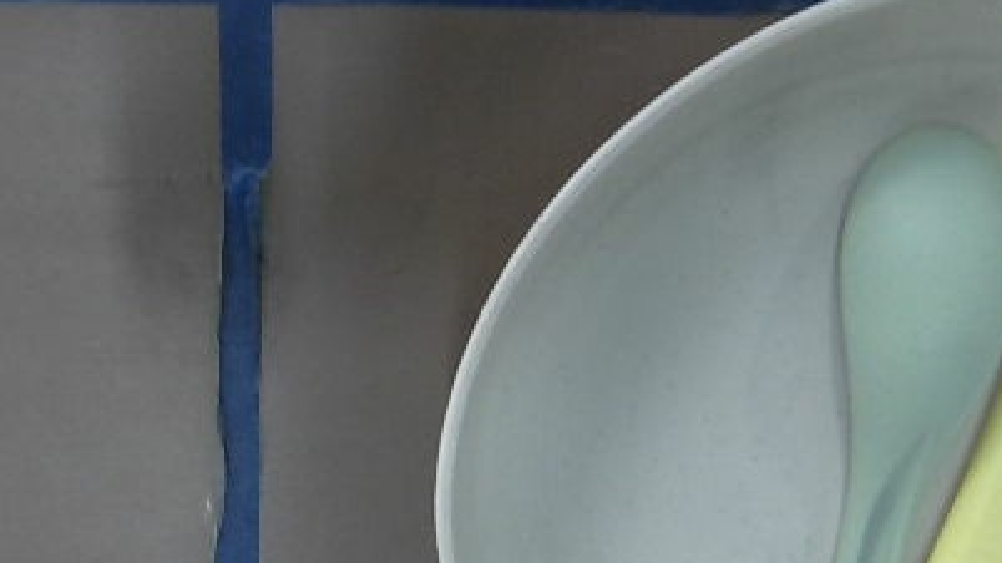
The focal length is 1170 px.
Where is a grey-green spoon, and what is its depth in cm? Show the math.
Pixel: (933, 242)
Edge pixels: (847, 363), (992, 382)
Size in pixels = √((992 − 847)² + (382 − 363)²) = 146 px
Real size ≈ 3.0 cm
Depth = focal length × real size / size in pixels = 1170 × 3.0 / 146 = 24.0 cm
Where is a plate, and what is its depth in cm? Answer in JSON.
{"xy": [644, 454], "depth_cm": 25.3}
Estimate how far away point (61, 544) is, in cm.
25.4
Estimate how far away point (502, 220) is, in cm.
23.3
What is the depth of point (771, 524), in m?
0.26
